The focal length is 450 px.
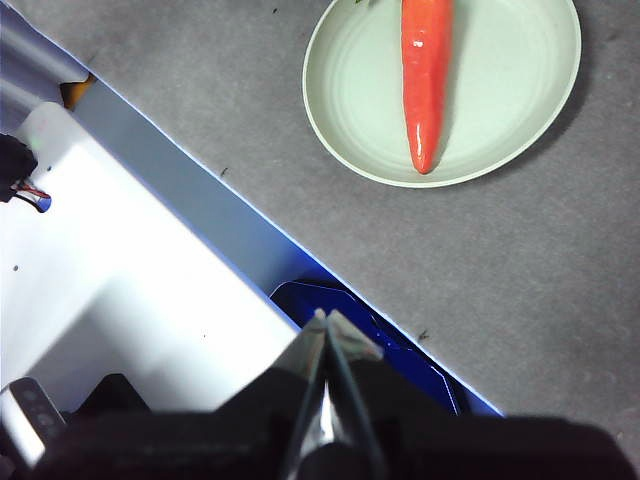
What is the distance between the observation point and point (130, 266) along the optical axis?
40.2 cm

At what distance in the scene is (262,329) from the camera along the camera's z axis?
35.0 cm

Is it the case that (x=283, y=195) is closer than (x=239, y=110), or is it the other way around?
(x=283, y=195)

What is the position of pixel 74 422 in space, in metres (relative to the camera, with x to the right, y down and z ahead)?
(-0.208, 0.151, 0.372)

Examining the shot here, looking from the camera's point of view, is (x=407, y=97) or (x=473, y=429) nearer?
(x=473, y=429)

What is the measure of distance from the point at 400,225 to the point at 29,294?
1.183ft

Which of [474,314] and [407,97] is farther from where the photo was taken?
[407,97]

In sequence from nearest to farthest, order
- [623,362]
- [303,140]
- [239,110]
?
[623,362] < [303,140] < [239,110]

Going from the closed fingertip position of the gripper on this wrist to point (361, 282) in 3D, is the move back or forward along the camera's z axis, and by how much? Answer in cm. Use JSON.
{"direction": "forward", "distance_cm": 20.1}

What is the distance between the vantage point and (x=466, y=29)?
1.139 feet

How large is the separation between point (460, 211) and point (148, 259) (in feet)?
0.87

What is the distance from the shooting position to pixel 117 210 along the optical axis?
0.42 metres

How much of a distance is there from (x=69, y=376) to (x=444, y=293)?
1.089 feet

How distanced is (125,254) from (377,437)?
1.263 ft

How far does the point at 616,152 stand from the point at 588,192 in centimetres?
3.3

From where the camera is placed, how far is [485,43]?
0.34 m

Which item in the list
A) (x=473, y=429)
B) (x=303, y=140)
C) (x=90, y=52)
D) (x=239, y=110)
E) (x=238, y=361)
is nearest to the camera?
(x=473, y=429)

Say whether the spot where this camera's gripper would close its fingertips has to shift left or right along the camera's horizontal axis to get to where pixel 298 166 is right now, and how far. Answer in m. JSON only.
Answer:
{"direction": "left", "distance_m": 0.024}

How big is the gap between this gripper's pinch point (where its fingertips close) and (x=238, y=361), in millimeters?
239

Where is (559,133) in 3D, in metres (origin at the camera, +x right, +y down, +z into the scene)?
(0.160, -0.073, 0.314)

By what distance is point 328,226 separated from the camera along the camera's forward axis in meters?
0.35

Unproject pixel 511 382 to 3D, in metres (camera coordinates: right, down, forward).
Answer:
(0.118, 0.092, 0.290)

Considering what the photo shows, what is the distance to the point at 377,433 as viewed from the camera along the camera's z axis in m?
0.07

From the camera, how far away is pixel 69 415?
1.242ft

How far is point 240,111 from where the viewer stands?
15.78 inches

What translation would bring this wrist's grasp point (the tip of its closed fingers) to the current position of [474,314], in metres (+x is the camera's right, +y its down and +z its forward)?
(0.099, 0.026, 0.172)

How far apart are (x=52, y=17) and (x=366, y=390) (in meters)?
0.60
